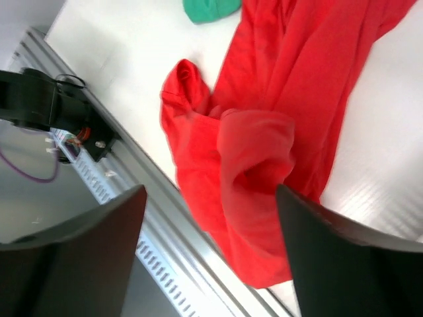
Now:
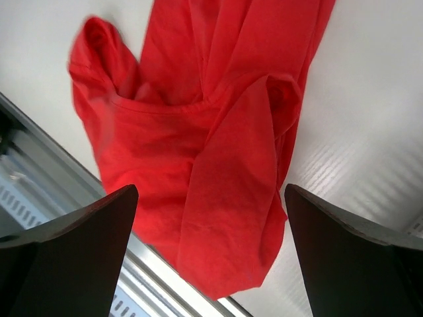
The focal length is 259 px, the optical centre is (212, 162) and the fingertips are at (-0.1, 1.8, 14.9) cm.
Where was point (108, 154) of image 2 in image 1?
[185, 155]
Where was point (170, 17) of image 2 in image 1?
[240, 60]
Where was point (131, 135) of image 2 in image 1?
[202, 142]
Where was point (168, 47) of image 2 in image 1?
[236, 81]
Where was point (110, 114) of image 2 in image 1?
[188, 126]
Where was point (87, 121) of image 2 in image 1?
[170, 134]
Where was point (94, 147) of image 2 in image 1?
[173, 152]
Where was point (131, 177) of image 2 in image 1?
[198, 175]
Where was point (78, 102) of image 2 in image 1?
[165, 120]
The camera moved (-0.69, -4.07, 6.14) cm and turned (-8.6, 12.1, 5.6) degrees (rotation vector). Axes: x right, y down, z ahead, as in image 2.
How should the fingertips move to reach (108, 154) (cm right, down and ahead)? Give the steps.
Match in image 1: (185, 155)
Lens distortion: small
Without the rotation = (185, 155) rotated by (8.6, -12.1, -5.6) degrees = (124, 120)
Disparity in y = 120 - 154 = -34 px
Pixels from centre = 120 - 162 = -42 px
Depth = (focal length * move down - pixels from centre * move ahead) / disparity = (259 * (-4.07) - (-42) * 6.14) / (-34) = (-1054.13 - (-257.88)) / (-34) = -796.25 / (-34) = 23.4 cm
Right of the camera = (x - centre x) * depth / focal length = (108 - 212) * 23.4 / 259 = -9.4 cm
Down from the camera = (y - centre y) * depth / focal length = (154 - 162) * 23.4 / 259 = -0.7 cm
Offset = (right, down, depth) - fingertips = (-9.4, -0.7, 23.4) - (-0.1, 1.8, 14.9) = (-9.3, -2.5, 8.5) cm
Is that point where the fingertips would close? no
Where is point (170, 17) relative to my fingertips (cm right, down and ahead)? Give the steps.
Match in image 1: (240, 60)
Lens distortion: small
Without the rotation = (240, 60) rotated by (8.6, -12.1, -5.6) degrees = (172, 12)
Disparity in y = 12 - 17 = -5 px, too small to triangulate
Depth: about 27.5 cm
Right of the camera = (x - centre x) * depth / focal length = (170 - 212) * 27.5 / 259 = -4.5 cm
Down from the camera = (y - centre y) * depth / focal length = (17 - 162) * 27.5 / 259 = -15.4 cm
Offset = (right, down, depth) - fingertips = (-4.5, -15.4, 27.5) - (-0.1, 1.8, 14.9) = (-4.4, -17.2, 12.6) cm
Is that point where the fingertips would close? no
